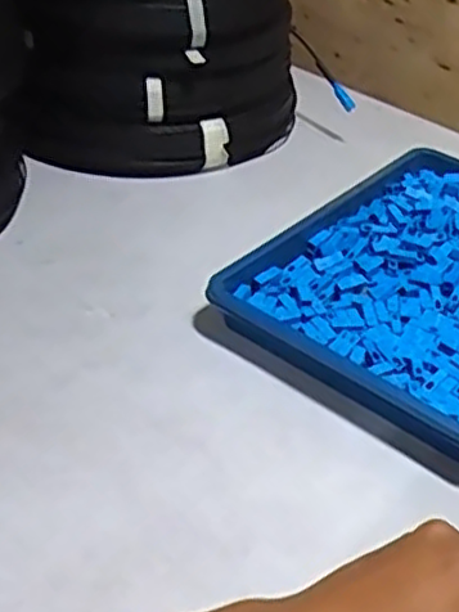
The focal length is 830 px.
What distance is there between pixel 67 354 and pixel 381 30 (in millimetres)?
678

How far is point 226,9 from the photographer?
71.4cm

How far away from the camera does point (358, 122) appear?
0.867 meters

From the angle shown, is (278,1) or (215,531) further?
(278,1)

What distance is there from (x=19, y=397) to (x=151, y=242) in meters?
0.201

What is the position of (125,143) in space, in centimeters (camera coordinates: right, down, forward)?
(-9.3, -14.8, 75.6)

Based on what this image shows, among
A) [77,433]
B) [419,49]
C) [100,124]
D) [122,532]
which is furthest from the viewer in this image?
[419,49]

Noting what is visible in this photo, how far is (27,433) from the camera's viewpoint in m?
0.527

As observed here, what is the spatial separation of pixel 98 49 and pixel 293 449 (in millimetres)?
374

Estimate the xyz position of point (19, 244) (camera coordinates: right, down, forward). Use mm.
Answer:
(-165, -49, 677)

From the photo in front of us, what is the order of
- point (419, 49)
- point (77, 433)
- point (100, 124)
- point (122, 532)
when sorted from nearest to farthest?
point (122, 532)
point (77, 433)
point (100, 124)
point (419, 49)

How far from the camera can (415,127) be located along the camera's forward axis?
0.866 m

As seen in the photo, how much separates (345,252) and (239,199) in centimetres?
13.9

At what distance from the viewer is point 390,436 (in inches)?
20.96

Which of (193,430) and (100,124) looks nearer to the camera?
(193,430)

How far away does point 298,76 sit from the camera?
0.874 m

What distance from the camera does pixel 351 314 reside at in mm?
617

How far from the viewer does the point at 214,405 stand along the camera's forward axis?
1.809ft

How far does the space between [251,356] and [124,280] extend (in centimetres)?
13.1

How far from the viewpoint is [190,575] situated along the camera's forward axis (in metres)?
0.455

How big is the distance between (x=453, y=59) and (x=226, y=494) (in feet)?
2.248

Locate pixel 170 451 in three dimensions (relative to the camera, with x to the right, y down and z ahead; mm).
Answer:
(-35, 89, 519)

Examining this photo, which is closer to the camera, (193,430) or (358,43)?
(193,430)
